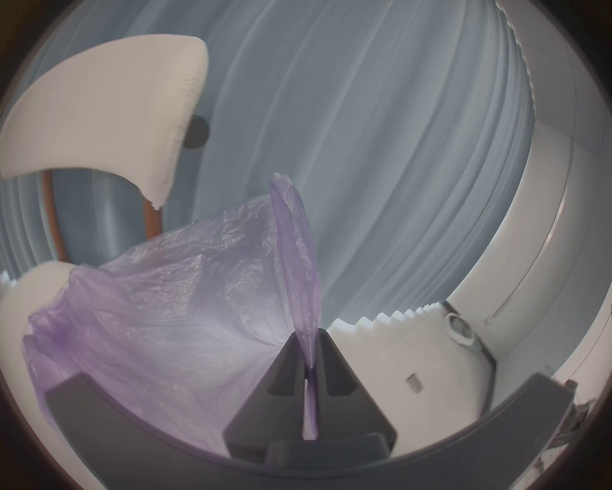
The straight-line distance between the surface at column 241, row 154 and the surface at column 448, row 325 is 2079 millimeters.
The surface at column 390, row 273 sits 736 millimeters from the camera.
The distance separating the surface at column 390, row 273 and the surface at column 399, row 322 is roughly 670 millimeters.
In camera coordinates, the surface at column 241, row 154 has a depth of 314 millimeters.
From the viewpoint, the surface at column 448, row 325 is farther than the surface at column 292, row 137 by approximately 906 millimeters.
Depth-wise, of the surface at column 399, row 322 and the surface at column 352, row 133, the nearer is the surface at column 352, row 133.
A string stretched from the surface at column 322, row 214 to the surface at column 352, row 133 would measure 235 millimeters.
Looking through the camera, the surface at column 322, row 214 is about 482 millimeters away.
